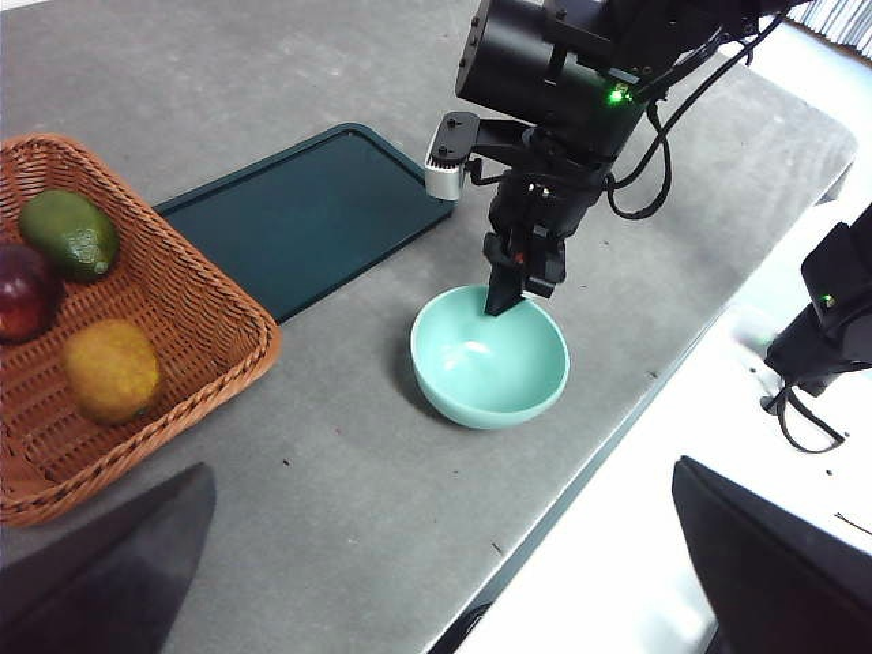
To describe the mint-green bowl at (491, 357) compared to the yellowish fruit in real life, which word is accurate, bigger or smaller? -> bigger
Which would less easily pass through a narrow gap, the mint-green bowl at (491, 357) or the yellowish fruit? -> the mint-green bowl
